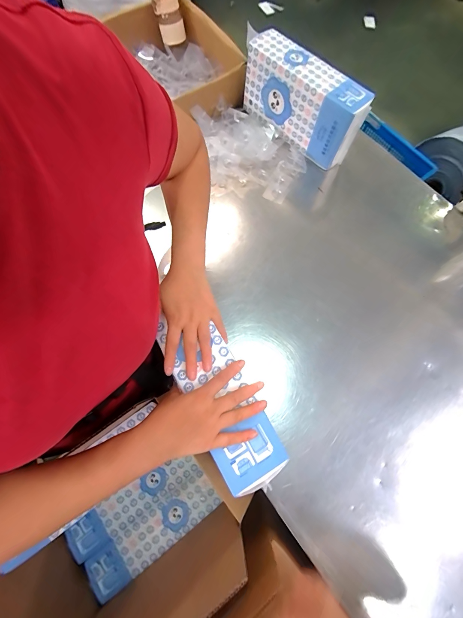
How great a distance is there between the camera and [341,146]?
0.662 m

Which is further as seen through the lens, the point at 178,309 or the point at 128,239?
the point at 178,309

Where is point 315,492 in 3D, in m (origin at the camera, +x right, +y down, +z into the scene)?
(0.151, 0.328, 0.476)

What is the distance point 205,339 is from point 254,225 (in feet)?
1.313

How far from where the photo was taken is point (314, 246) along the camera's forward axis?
68.8cm

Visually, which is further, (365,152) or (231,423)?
(365,152)

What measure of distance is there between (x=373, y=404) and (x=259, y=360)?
0.762 ft

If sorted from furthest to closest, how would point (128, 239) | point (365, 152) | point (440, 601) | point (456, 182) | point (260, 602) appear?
point (456, 182) > point (365, 152) > point (440, 601) > point (260, 602) > point (128, 239)

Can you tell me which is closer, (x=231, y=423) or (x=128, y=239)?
(x=128, y=239)

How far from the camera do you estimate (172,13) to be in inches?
31.03

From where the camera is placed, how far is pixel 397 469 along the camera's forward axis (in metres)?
0.499

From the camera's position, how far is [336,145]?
0.640 metres

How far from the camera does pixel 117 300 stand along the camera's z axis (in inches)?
10.00

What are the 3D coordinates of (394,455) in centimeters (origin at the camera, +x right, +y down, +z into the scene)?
(30.7, 27.5, 50.0)

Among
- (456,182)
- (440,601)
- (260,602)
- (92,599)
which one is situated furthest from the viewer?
(456,182)

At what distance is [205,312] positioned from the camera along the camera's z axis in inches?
15.48

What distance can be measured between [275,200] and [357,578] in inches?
30.69

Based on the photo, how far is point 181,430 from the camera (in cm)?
32.8

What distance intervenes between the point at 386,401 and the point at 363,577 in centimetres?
29.3

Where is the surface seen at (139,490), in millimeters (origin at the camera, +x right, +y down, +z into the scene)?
(-205, 403, 589)

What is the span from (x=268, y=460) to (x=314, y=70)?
804mm

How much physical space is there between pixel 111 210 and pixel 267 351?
16.39 inches

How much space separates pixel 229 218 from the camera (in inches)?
26.25
